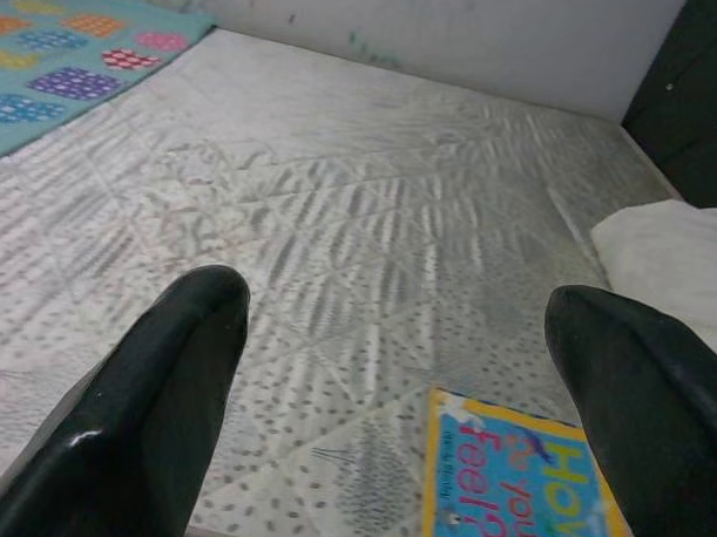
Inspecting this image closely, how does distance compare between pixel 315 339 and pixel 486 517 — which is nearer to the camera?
pixel 486 517

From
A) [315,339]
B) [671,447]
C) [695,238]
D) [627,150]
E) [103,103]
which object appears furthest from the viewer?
[627,150]

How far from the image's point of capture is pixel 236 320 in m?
0.09

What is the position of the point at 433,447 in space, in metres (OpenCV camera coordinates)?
(0.071, 0.168, 0.448)

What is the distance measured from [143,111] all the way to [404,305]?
636 mm

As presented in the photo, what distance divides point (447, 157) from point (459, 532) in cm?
74.4

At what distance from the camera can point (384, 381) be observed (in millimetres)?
503

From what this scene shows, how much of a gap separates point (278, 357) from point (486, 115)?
96.8 centimetres

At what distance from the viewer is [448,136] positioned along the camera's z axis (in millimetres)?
1070

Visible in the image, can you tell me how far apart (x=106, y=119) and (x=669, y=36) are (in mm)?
1344

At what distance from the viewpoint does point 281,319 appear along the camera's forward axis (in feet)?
1.79

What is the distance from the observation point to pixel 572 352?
91mm

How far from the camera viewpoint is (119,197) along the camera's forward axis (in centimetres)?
67.2

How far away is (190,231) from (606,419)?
62.4cm

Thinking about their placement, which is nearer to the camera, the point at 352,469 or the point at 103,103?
the point at 352,469

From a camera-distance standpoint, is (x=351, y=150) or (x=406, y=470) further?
(x=351, y=150)

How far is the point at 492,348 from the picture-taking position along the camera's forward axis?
57.3 cm

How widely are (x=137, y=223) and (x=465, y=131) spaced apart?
763 millimetres

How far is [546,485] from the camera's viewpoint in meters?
0.44

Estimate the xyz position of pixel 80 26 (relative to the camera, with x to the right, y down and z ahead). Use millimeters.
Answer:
(-660, -576, 1150)

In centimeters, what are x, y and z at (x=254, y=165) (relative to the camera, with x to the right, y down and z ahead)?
(-17.5, -17.2, 80.7)

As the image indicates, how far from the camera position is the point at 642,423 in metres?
0.07

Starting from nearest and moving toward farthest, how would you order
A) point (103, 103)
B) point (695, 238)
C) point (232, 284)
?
point (232, 284), point (695, 238), point (103, 103)
